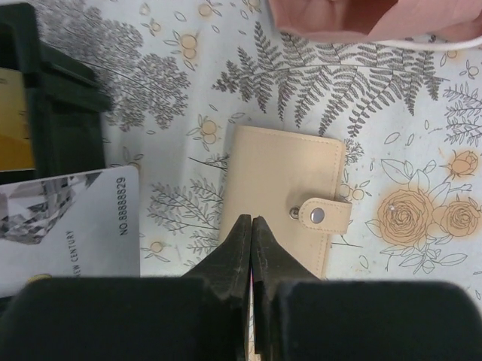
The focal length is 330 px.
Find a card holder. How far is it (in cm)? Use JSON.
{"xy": [285, 165], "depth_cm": 21.3}
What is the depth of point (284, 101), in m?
0.226
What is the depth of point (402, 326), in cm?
3.1
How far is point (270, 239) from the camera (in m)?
0.111
